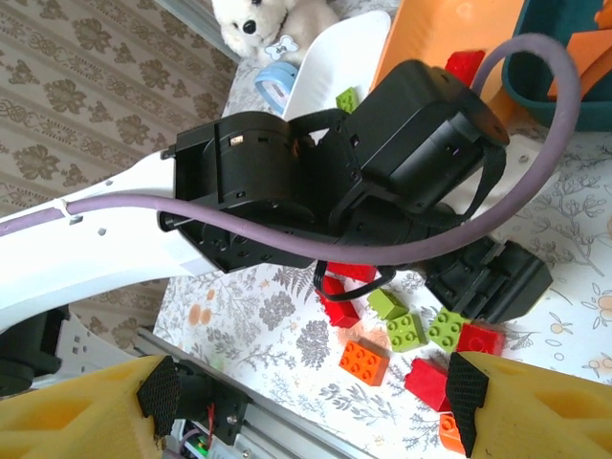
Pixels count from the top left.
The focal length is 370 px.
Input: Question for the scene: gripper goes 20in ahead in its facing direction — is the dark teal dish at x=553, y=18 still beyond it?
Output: no
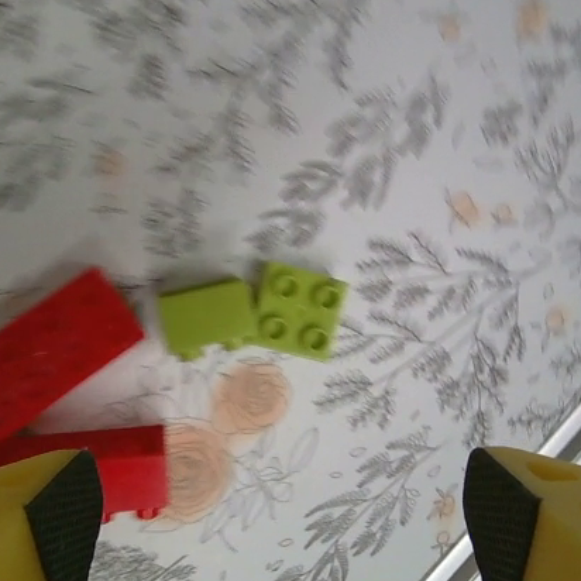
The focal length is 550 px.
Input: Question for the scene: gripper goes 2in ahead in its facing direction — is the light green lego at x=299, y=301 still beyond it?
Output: yes
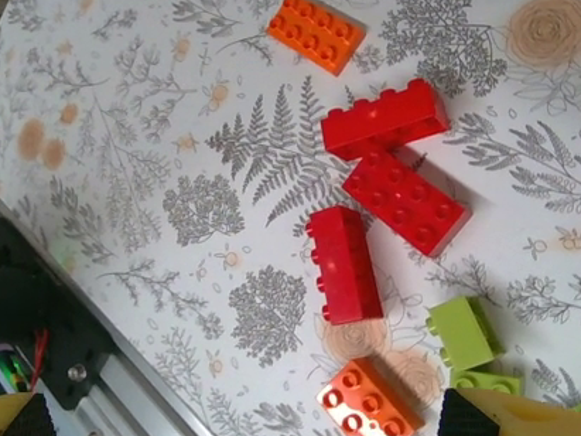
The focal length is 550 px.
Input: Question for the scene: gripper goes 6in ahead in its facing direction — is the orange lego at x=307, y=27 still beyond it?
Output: yes
